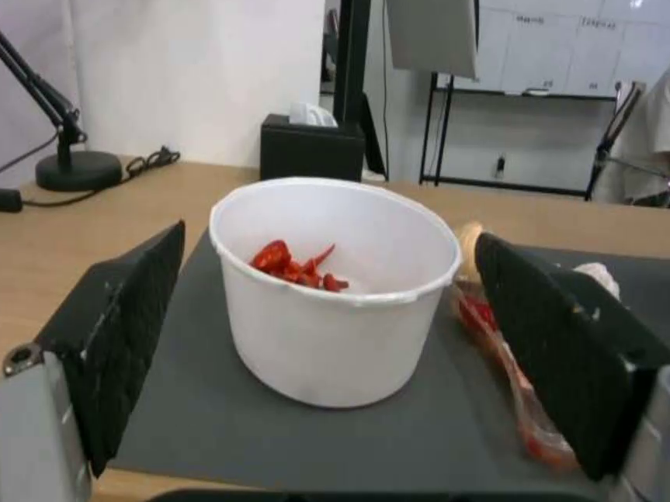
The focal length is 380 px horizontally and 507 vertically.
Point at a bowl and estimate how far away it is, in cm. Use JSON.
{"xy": [329, 350], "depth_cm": 27.1}
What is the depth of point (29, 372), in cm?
6.9
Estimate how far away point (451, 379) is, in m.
0.34
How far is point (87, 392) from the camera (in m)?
0.07
